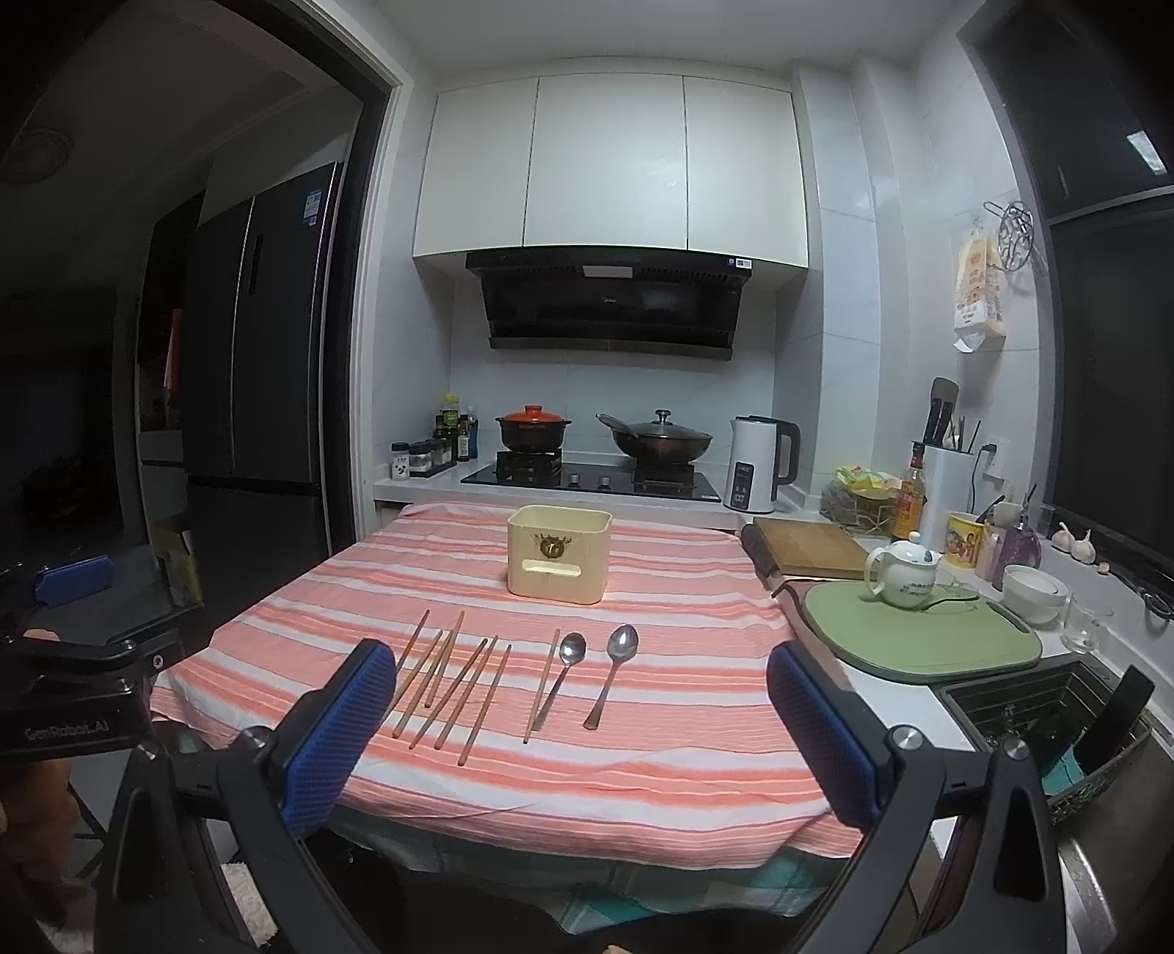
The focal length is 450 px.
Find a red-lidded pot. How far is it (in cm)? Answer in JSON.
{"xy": [527, 432], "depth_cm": 140.2}
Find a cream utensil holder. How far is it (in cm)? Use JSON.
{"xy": [560, 548], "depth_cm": 71.4}
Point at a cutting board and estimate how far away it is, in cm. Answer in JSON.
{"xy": [805, 548], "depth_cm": 79.2}
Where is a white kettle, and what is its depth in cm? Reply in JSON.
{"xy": [756, 452], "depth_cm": 107.8}
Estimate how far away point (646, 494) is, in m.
1.243
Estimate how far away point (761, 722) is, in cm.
43.7
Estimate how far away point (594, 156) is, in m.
1.108
